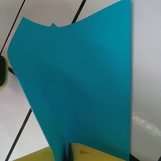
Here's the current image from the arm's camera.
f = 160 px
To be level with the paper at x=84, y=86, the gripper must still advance 3.5 cm.
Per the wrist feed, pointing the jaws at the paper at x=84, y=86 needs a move up.
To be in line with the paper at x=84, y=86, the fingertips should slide 1.2 cm to the right.
